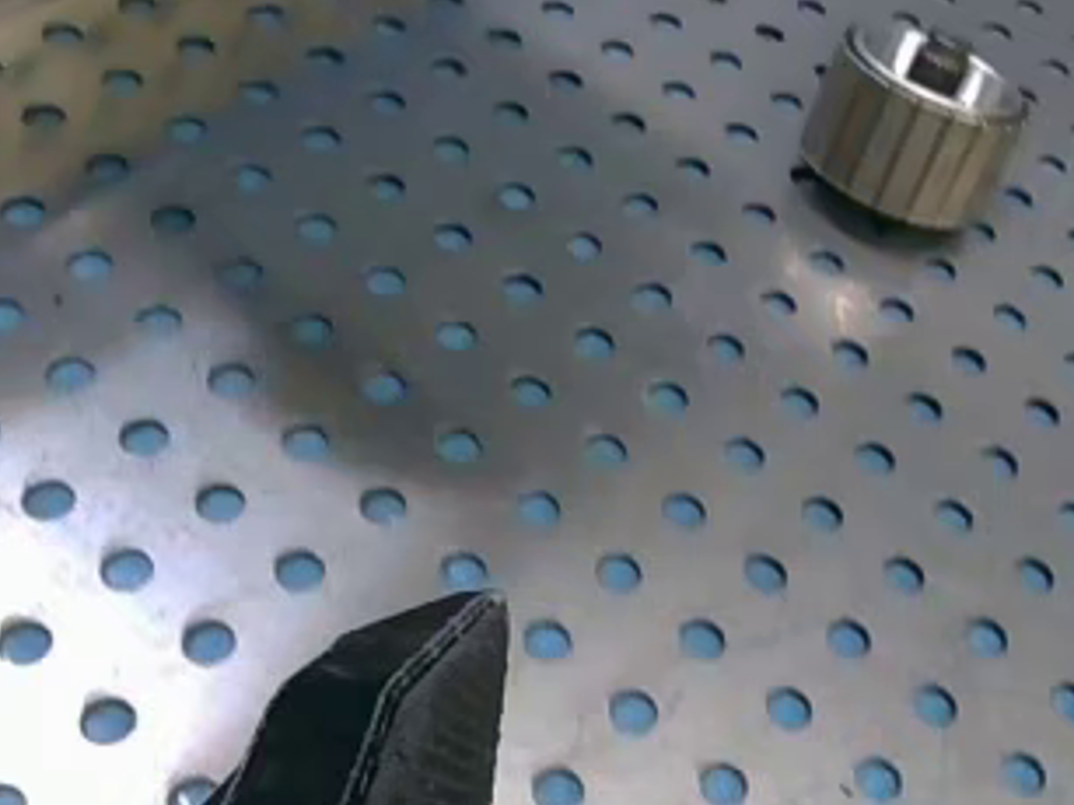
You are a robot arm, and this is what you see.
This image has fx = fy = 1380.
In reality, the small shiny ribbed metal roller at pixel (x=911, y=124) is 3.4 cm wide.
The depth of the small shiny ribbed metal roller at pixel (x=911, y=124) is 22.3 cm.
